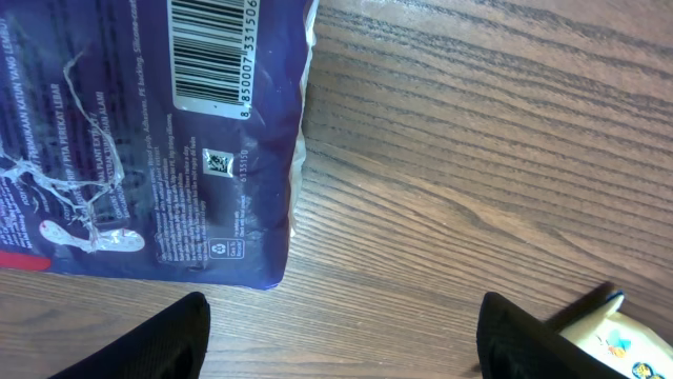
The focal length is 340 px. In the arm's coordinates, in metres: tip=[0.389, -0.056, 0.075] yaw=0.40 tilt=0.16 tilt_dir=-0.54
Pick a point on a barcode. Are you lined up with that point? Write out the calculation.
Barcode: at (211, 24)
Going straight down, the gripper lands at: (320, 165)
Offset right in the picture ≈ -0.026 m
Offset up in the picture ≈ 0.071 m
Picture right, in the arm's axes = (cos(yaw), sin(yaw)) = (cos(0.40), sin(0.40)) = (0.921, 0.389)
Picture up, in the arm's axes = (-sin(yaw), cos(yaw)) = (-0.389, 0.921)
Move = offset right × picture right + offset up × picture up = -0.026 × (0.921, 0.389) + 0.071 × (-0.389, 0.921) = (-0.052, 0.055) m
New position = tip + move = (0.389, -0.056) + (-0.052, 0.055) = (0.337, -0.001) m
Length of the move = √((-0.052)² + 0.055²) = 0.076 m
Lined up (within 0.02 m)? 0.076 ≥ 0.02, so no
